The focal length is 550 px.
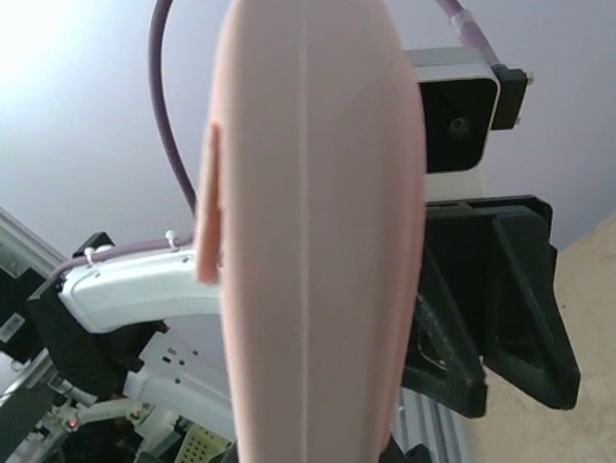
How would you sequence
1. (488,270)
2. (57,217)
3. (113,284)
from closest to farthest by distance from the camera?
(488,270) → (113,284) → (57,217)

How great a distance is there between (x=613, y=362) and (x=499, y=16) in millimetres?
408

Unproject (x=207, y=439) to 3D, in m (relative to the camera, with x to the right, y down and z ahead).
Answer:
(-0.205, 0.425, 1.096)

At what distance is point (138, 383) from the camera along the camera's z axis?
49.1cm

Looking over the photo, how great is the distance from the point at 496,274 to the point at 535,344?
0.034m

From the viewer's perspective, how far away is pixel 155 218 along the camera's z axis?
0.794 metres

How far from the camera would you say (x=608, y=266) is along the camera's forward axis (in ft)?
2.010

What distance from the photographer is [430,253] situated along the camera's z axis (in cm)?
20.3

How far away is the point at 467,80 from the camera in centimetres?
19.8

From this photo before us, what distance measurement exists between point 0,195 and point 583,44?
809 mm

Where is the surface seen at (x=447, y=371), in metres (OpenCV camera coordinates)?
(0.046, 0.046, 0.179)

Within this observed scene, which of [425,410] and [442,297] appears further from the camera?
[425,410]

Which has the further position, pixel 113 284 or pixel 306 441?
pixel 113 284

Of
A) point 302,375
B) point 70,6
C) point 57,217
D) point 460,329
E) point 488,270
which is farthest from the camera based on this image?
point 57,217

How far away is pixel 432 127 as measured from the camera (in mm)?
209

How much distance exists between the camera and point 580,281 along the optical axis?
63.1 centimetres

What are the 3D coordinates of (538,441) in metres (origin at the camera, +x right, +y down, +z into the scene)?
(0.223, 0.203, 0.514)

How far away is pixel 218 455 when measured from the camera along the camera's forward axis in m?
1.060

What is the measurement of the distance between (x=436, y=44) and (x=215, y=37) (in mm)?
266

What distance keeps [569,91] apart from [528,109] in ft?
0.166

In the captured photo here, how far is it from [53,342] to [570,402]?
434 mm

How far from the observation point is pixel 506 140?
707mm

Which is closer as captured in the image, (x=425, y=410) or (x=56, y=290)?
(x=56, y=290)
